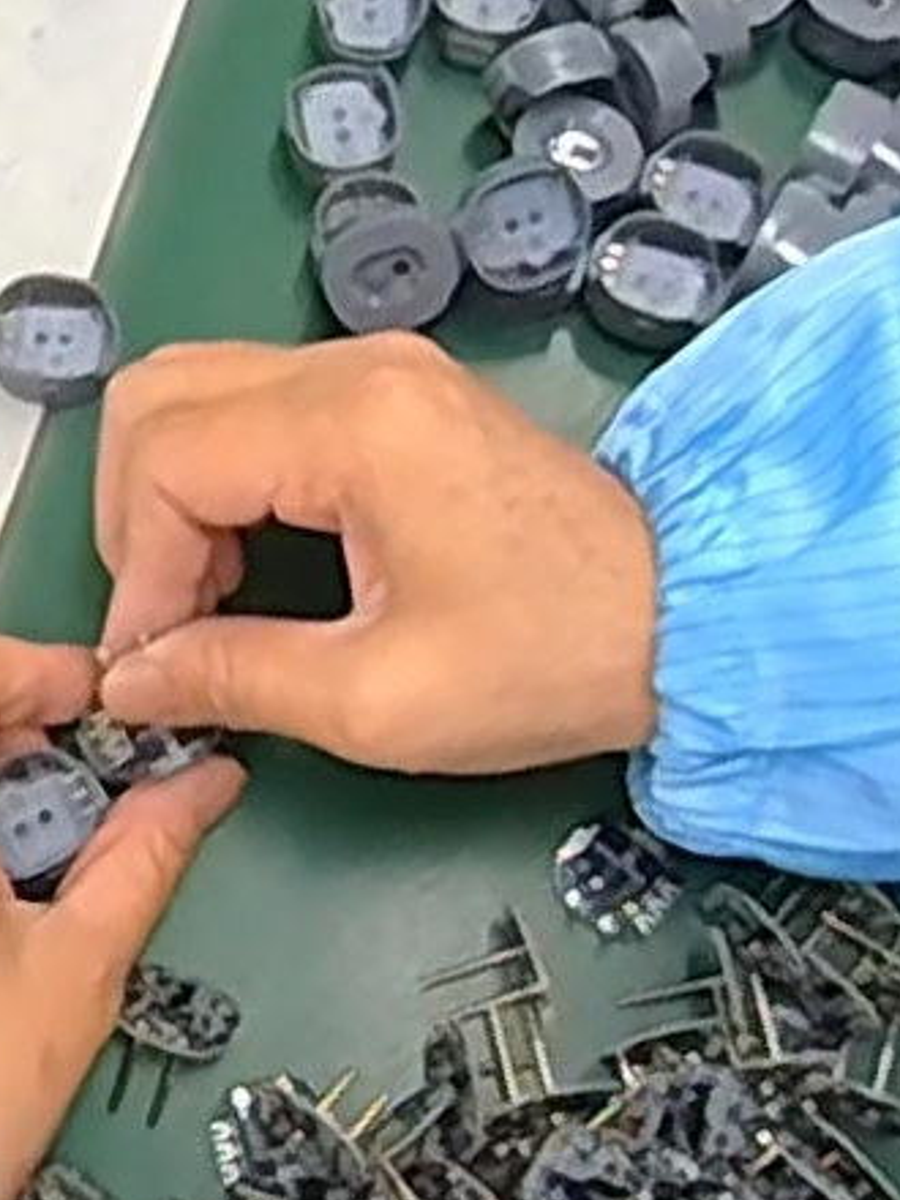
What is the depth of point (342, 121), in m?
0.427
